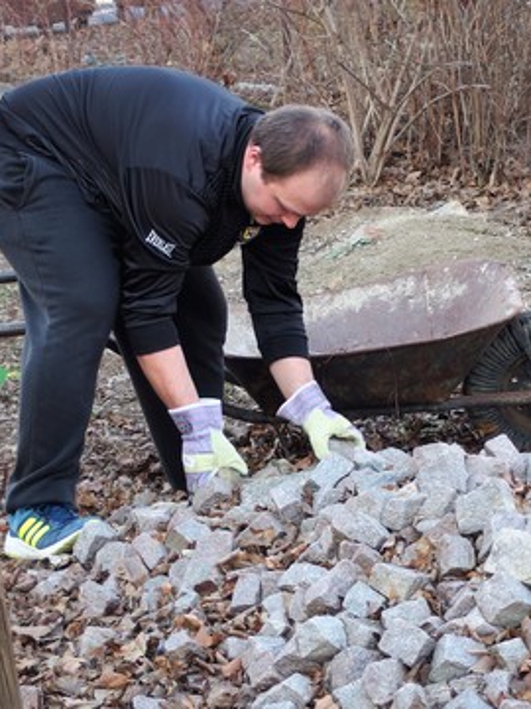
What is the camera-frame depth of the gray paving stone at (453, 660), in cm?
294.9
